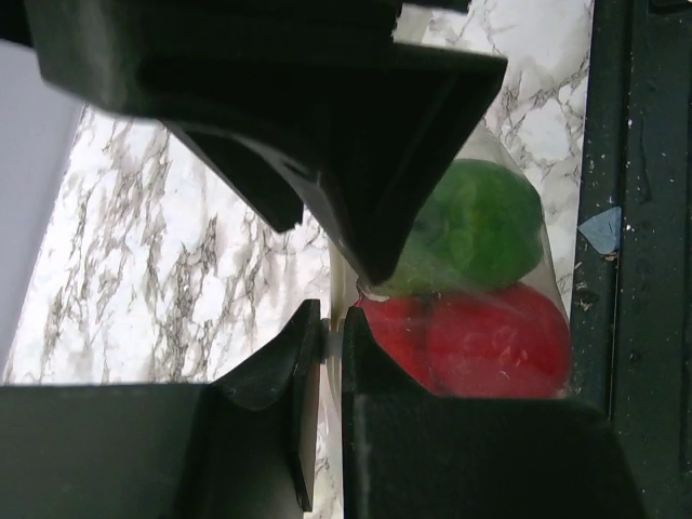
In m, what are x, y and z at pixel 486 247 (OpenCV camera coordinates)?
(0.061, -0.008, 0.188)

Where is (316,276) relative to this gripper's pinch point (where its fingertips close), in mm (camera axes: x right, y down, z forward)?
(-26, -7, 275)

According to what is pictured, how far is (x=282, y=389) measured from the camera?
0.07 m

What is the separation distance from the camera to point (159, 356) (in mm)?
487

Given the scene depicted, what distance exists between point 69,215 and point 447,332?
63.3 centimetres

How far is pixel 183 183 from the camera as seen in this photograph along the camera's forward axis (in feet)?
1.75

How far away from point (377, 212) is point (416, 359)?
9.3cm

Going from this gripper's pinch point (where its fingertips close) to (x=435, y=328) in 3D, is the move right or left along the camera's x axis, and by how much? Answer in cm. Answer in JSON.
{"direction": "right", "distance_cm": 4.6}

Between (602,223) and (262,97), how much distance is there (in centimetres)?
33.9

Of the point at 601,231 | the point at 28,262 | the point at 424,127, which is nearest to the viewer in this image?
the point at 424,127

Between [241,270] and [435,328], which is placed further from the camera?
[241,270]

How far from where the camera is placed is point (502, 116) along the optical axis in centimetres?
38.2

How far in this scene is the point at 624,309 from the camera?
1.031 feet

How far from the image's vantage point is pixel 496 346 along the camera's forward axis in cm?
19.1

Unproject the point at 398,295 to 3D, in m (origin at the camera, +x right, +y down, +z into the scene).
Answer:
(0.023, 0.014, 0.196)

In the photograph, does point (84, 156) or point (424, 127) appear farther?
point (84, 156)

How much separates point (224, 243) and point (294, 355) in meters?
0.41

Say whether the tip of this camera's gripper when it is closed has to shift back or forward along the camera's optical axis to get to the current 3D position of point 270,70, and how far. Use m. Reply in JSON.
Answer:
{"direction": "back", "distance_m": 0.076}

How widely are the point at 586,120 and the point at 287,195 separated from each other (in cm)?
30.9

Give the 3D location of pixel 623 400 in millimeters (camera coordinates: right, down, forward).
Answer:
(198, 98, 302)

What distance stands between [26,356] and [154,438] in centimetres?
72.0

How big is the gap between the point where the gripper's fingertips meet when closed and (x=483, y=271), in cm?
8.0

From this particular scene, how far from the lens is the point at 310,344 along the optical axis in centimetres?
10.4

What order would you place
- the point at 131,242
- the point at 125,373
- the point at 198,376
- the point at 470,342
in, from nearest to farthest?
the point at 470,342
the point at 198,376
the point at 125,373
the point at 131,242

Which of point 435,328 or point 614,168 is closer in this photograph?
point 435,328

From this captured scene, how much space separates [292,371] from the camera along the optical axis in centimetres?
8.6

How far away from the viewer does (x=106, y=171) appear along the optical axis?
604 millimetres
